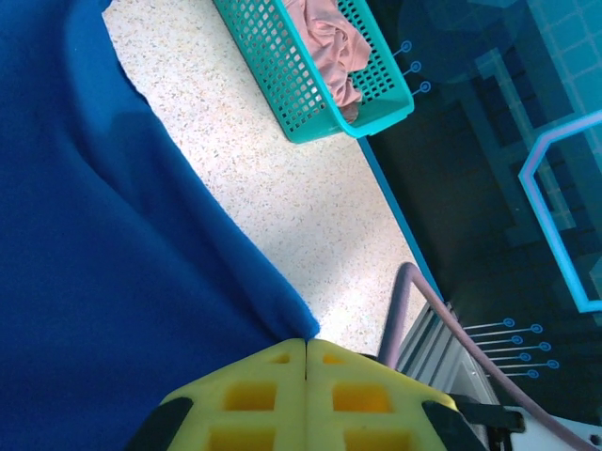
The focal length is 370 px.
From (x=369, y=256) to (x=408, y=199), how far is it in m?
0.19

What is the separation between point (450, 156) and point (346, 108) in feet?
0.66

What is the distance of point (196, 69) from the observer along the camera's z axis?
43.0cm

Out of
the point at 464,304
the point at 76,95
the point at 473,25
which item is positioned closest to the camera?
the point at 76,95

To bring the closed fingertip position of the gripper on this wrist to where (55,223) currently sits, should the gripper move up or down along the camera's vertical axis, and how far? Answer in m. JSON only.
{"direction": "up", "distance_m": 0.035}

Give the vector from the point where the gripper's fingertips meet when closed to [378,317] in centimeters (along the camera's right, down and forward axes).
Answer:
(11.2, 10.0, 44.2)

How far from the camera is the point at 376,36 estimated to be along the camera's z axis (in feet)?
1.94

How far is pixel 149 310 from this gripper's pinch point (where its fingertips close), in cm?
17.0

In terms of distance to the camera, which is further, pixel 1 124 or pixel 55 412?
pixel 1 124

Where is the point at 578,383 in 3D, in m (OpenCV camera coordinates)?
(0.484, 0.277, 0.630)

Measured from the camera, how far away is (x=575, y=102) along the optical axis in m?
0.50

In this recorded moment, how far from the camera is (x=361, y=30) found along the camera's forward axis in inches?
23.58

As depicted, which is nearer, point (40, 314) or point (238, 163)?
point (40, 314)

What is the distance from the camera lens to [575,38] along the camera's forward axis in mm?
480

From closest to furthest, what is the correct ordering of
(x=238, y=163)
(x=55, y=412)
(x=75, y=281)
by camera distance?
(x=55, y=412) < (x=75, y=281) < (x=238, y=163)

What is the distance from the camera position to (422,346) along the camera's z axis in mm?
600

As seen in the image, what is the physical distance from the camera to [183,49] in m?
0.43

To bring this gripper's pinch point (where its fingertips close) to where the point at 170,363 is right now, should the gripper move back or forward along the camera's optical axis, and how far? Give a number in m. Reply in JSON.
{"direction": "forward", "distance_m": 0.127}

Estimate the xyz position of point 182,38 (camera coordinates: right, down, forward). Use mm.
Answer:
(-141, -221, 429)

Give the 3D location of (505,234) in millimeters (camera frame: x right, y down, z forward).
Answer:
(346, 16, 614)

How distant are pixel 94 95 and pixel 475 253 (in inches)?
24.44

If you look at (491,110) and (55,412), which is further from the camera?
(491,110)

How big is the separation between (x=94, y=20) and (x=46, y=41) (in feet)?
0.21

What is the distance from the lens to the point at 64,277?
23.2 centimetres

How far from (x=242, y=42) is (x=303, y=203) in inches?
8.98

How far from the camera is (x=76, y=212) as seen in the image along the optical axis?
24.8 centimetres

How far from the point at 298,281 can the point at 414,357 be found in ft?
0.87
